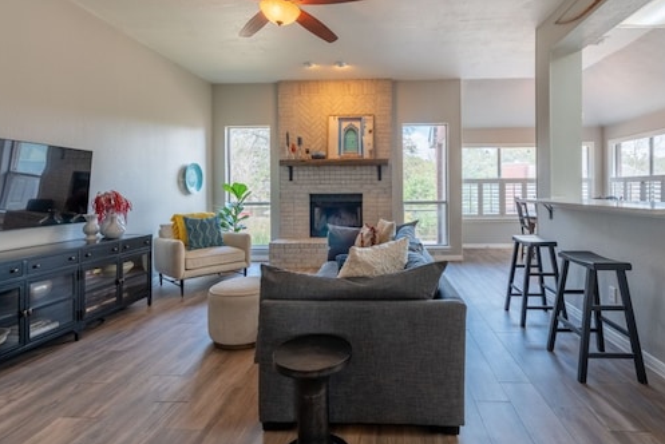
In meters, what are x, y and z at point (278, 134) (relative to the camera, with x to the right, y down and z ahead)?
(-0.86, -1.46, 5.86)

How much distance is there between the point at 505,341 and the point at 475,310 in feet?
2.30

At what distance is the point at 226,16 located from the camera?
11.4 ft

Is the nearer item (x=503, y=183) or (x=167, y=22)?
(x=167, y=22)

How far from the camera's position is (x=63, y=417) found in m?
2.10

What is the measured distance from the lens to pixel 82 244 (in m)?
3.22

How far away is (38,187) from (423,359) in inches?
125

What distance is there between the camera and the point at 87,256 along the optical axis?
3138mm

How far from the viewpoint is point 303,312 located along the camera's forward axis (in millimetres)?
1825

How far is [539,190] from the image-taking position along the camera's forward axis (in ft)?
11.9

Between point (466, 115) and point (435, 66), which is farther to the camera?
point (466, 115)

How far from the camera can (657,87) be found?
483cm

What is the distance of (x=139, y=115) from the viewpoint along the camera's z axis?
4307mm

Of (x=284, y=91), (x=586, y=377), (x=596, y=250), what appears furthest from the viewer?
(x=284, y=91)

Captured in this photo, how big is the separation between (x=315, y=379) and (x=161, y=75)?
4591mm

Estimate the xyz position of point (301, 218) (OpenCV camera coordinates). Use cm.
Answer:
(-48, -8, 589)

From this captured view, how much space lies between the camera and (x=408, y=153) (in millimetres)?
5806

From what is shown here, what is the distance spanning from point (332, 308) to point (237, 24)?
3.24 metres

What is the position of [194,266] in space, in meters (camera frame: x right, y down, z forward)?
(-1.55, 0.49, 4.22)

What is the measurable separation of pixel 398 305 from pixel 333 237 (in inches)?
80.6

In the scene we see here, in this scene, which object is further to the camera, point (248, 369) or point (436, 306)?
point (248, 369)

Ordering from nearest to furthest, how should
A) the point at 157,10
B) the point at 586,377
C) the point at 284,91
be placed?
the point at 586,377, the point at 157,10, the point at 284,91

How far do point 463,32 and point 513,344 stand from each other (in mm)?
3198
